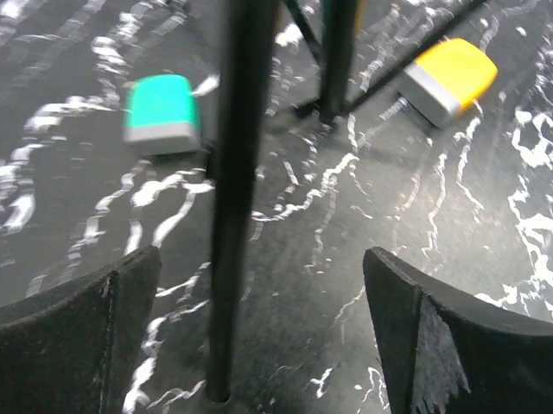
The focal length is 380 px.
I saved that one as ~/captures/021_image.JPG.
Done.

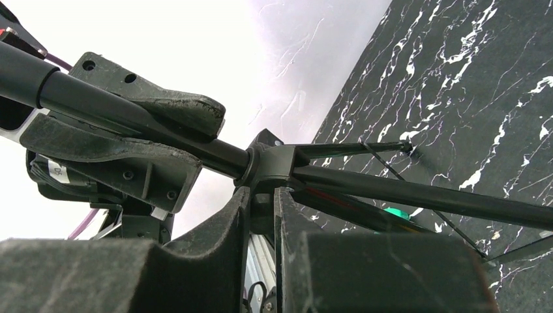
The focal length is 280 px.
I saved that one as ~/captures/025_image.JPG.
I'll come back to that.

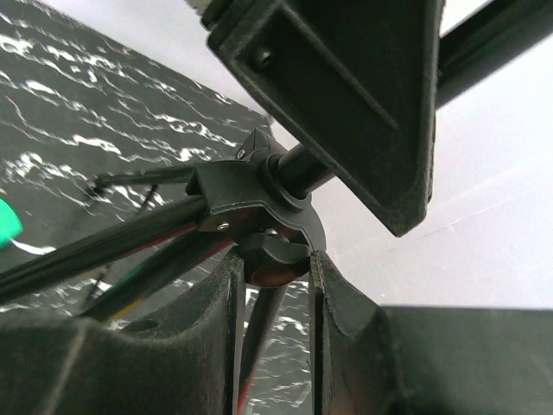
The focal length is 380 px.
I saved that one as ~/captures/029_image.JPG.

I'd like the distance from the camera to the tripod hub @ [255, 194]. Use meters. around 0.137 meters
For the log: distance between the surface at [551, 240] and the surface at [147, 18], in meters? around 0.650 meters
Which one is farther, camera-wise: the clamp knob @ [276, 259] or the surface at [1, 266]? the surface at [1, 266]
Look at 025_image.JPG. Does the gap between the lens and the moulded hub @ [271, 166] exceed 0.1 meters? yes
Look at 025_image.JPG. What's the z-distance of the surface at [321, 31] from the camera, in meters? around 0.629 meters
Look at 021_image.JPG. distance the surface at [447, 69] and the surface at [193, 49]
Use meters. around 0.184 meters
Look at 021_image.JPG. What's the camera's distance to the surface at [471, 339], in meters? around 0.069 meters
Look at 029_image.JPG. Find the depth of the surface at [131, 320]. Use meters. around 0.377 meters
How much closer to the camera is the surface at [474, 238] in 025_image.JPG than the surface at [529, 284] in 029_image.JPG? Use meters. 0.157 meters
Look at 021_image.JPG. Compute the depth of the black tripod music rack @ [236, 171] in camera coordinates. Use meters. around 0.095 meters
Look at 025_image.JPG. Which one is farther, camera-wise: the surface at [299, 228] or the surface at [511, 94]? the surface at [511, 94]
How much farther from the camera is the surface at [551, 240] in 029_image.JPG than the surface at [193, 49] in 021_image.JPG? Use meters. 0.167 meters
